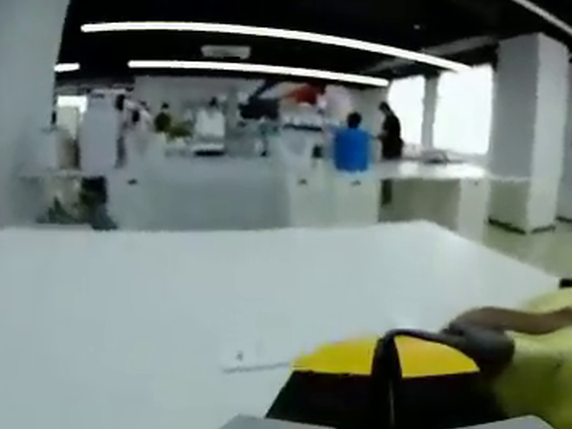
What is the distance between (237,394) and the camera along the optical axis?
1.203 ft

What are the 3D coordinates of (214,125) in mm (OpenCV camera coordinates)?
(-1267, -1465, 5675)

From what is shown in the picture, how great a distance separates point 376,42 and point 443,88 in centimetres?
148.7

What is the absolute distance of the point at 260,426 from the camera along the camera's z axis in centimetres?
6.9

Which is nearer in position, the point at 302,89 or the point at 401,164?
the point at 401,164

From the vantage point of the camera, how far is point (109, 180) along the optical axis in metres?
2.100

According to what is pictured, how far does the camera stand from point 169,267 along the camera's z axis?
723 millimetres

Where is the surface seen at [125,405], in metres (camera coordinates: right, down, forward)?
(-0.203, 0.216, 0.325)

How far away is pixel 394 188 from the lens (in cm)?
369.0

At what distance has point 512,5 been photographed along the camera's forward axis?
8.847 feet

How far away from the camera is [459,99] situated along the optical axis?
4.925 meters

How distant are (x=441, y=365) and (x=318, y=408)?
0.038 metres

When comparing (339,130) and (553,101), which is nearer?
(339,130)

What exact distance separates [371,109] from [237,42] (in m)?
2.800

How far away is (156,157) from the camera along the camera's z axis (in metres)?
2.196

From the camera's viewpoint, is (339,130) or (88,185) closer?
(88,185)

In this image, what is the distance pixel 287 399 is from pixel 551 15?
4294mm

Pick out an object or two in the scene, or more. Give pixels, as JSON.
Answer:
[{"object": "white table", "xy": [64, 345]}]
